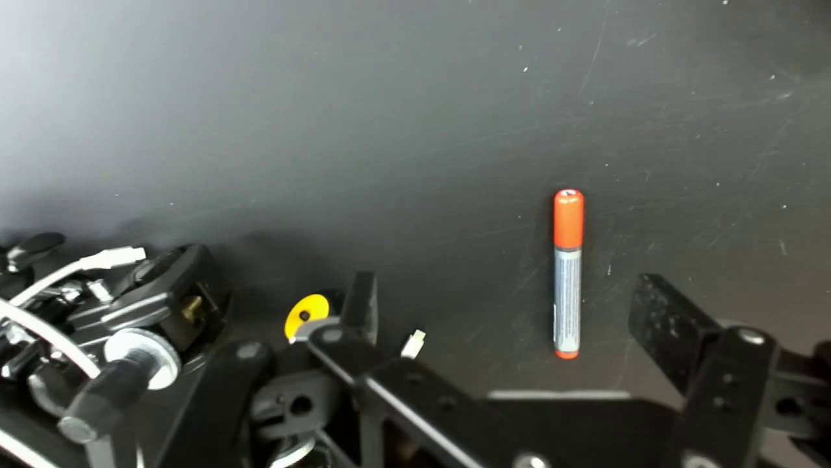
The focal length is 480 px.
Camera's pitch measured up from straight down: 23 degrees
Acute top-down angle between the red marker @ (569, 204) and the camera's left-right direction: 83 degrees
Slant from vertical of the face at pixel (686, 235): 90 degrees
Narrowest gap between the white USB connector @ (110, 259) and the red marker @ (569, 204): 270 millimetres
